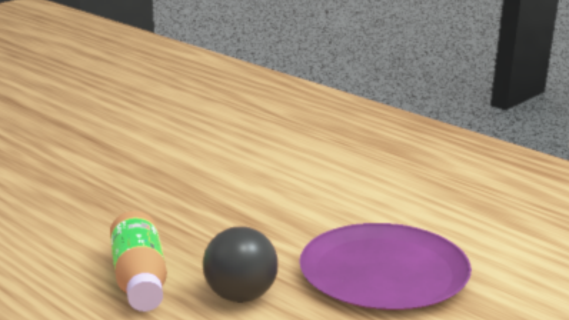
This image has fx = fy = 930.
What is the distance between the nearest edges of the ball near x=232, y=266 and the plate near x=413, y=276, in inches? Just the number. 1.2
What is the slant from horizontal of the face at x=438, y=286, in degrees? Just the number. 2
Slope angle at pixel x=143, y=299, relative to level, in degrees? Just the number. 90
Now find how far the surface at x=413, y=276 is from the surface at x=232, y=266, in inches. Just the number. 7.0
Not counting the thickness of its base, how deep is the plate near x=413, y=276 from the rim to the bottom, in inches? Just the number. 0.4
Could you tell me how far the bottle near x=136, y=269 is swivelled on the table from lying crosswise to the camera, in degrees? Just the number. 77
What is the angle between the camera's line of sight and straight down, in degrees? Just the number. 66
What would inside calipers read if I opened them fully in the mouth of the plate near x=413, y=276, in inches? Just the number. 5.9
